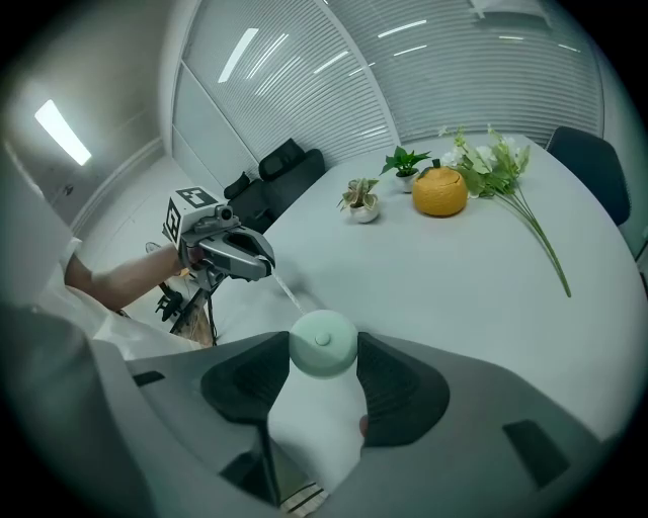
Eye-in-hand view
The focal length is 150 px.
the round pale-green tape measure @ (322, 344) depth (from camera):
4 in
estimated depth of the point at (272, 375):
3 in
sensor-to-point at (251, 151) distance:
43 in
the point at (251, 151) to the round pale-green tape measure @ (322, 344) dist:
60 in
